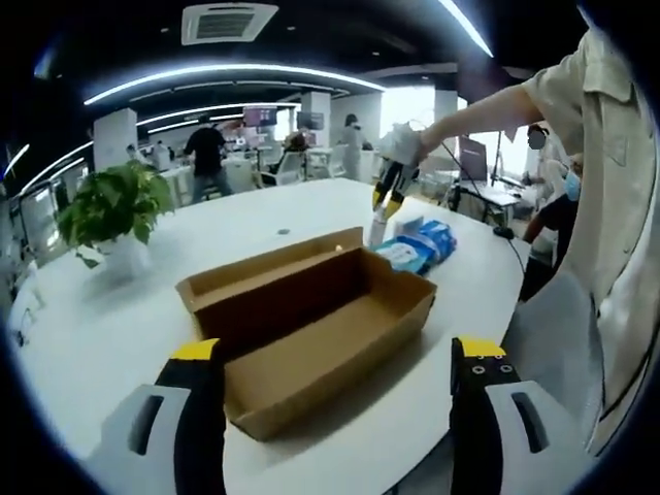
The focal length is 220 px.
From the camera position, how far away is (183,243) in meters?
0.544

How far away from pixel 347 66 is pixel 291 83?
150.2cm

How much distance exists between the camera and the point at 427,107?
417.7cm

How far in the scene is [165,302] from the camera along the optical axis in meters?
0.328

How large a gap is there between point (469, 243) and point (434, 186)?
2.185 metres

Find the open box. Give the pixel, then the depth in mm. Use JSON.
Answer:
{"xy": [309, 320], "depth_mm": 335}

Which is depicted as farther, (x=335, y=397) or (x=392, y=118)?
(x=392, y=118)

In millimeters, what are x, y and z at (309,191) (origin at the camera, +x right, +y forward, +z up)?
(-140, 1055, 271)

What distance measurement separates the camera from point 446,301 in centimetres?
37.6

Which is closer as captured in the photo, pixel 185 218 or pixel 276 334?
pixel 276 334

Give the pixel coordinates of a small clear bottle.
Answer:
[378,229]

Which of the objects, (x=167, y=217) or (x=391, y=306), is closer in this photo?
(x=391, y=306)

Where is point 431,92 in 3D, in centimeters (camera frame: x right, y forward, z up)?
(224.1, 392.4, 368.9)

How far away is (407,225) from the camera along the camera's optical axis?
0.563m

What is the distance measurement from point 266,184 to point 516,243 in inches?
107.95

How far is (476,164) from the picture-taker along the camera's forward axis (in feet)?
3.016

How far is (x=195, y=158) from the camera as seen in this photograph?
2086 mm

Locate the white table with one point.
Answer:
(124, 309)

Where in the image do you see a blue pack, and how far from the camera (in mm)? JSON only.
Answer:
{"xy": [423, 245], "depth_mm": 499}

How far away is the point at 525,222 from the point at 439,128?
190.2cm

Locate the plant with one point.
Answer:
(108, 206)

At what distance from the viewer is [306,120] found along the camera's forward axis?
132.13 inches
